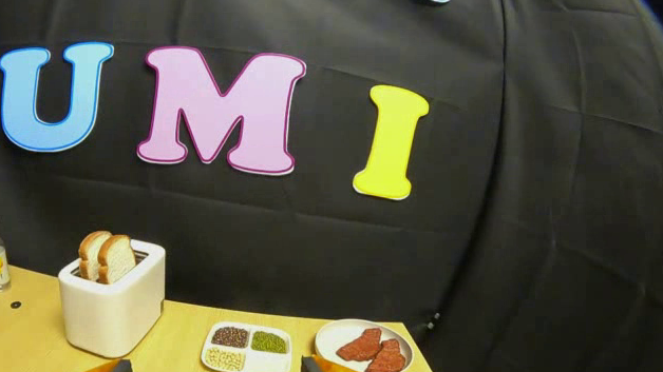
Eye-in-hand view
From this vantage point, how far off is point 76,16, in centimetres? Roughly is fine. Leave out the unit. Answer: 55
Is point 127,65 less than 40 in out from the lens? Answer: yes
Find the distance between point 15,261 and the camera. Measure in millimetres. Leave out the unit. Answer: 558
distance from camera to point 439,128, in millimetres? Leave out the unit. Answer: 878
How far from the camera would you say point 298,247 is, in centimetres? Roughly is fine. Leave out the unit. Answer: 79
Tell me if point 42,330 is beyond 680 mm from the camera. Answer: no
